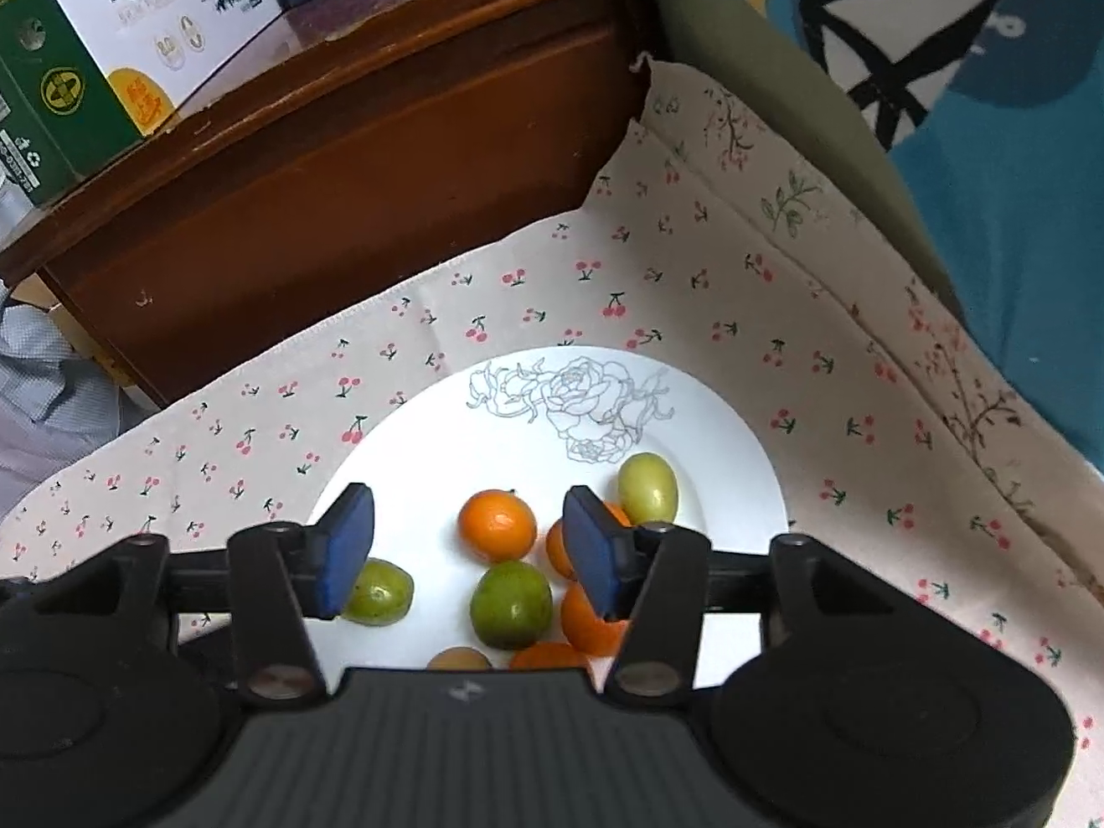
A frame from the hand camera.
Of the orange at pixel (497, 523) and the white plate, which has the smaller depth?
orange
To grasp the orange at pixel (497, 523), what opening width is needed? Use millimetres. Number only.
30
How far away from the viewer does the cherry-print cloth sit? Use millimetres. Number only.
290
